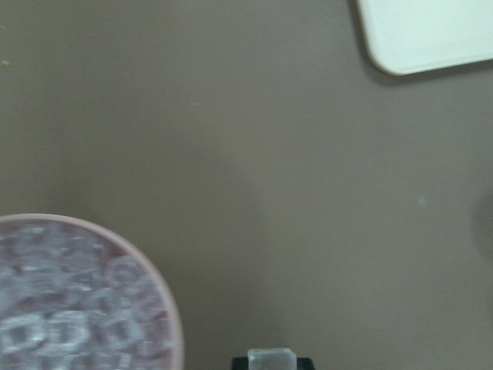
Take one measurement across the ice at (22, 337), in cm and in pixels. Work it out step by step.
True size ≈ 2.4 cm
Opposite edges: (18, 316), (25, 349)
Size in the image = √((25 - 18)² + (349 - 316)²) = 34 px
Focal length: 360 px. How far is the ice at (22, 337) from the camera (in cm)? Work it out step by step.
Depth = focal length · true size / size in the image = 360 · 2.4 / 34 = 25.4 cm
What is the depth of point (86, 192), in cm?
32.5
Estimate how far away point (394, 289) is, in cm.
36.6
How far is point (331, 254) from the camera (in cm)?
35.8
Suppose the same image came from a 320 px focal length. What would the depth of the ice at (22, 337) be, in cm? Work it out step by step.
Depth = focal length · true size / size in the image = 320 · 2.4 / 34 = 22.6 cm
